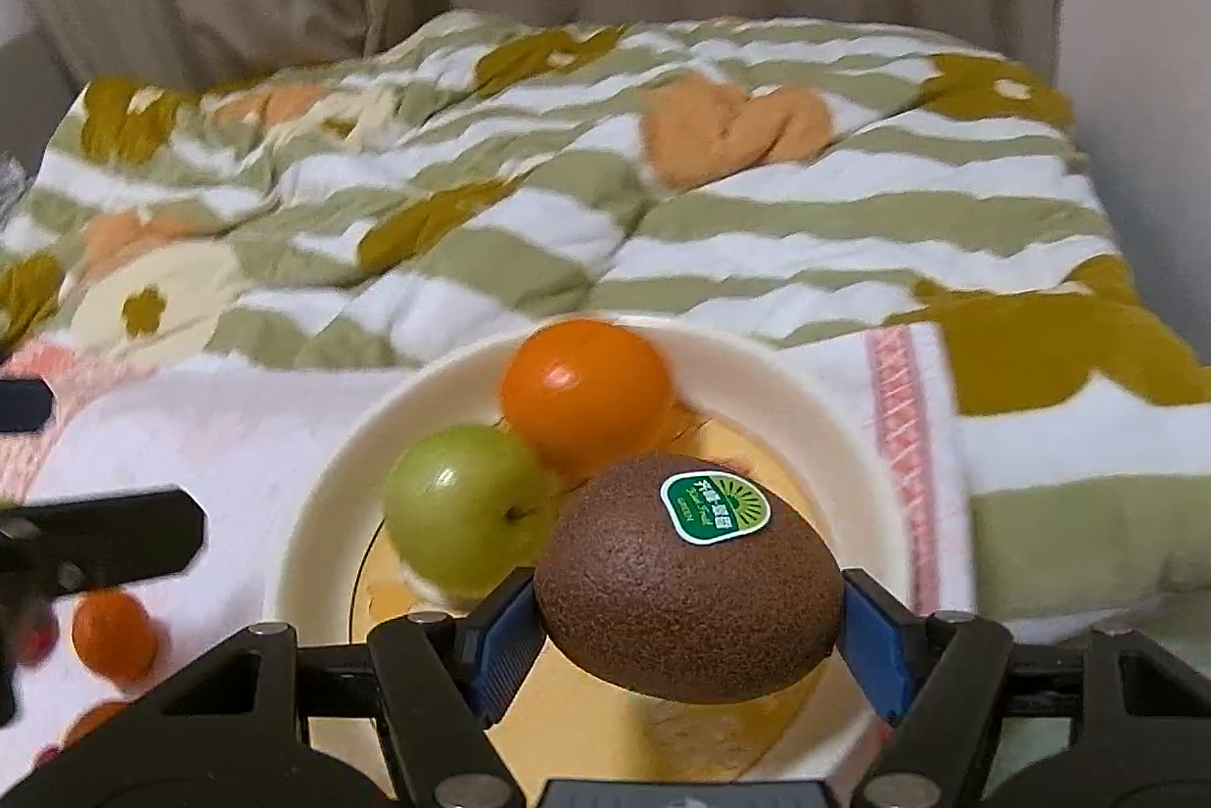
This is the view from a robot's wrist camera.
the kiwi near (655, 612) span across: 2.1 inches.
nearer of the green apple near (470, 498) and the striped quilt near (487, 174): The green apple.
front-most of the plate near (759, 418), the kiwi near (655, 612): The kiwi.
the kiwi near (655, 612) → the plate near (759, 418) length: 5.7 inches.
